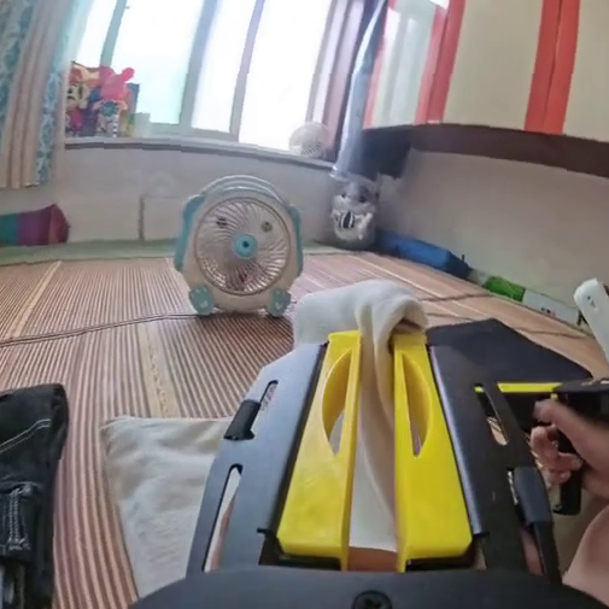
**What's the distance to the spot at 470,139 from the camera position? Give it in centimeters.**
163.0

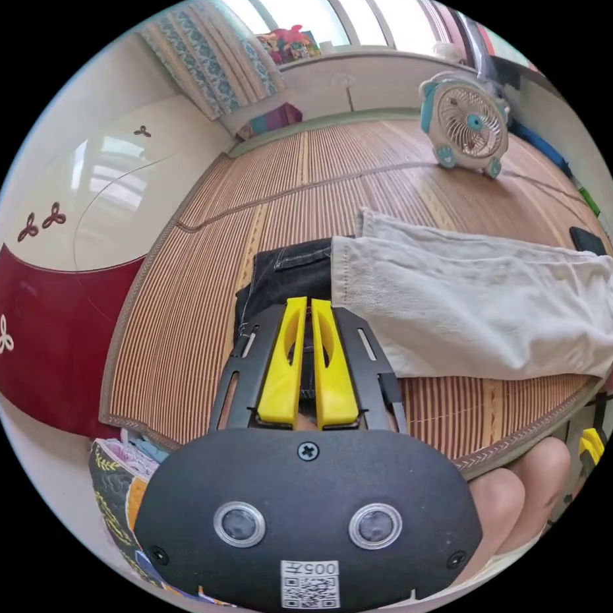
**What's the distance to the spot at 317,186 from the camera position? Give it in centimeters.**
55.8

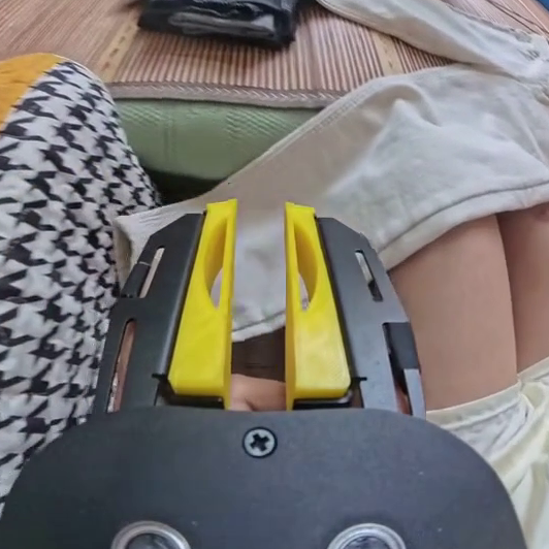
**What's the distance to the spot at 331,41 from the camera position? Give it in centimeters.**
47.6

